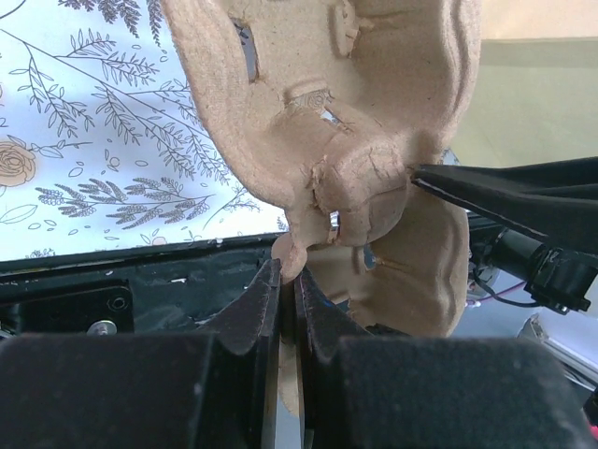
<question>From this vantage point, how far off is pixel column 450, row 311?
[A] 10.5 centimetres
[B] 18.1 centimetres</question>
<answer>B</answer>
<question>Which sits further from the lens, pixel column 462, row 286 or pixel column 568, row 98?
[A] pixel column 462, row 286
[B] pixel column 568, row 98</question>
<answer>B</answer>
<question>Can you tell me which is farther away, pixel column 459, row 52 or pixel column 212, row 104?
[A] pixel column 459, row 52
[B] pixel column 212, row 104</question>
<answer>A</answer>
